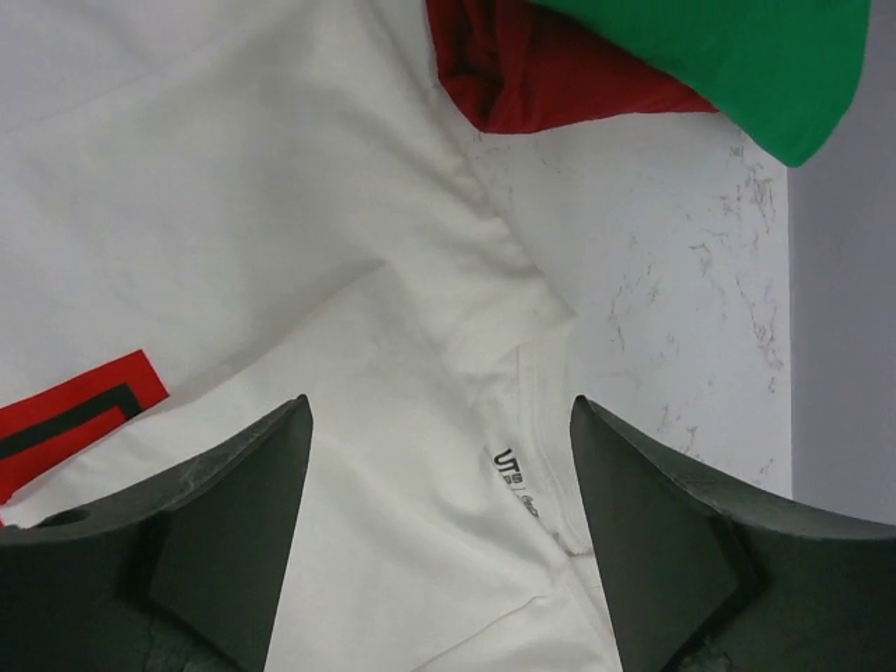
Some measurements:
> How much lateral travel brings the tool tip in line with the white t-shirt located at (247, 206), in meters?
0.072 meters to the left
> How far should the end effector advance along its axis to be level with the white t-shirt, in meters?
0.090 meters
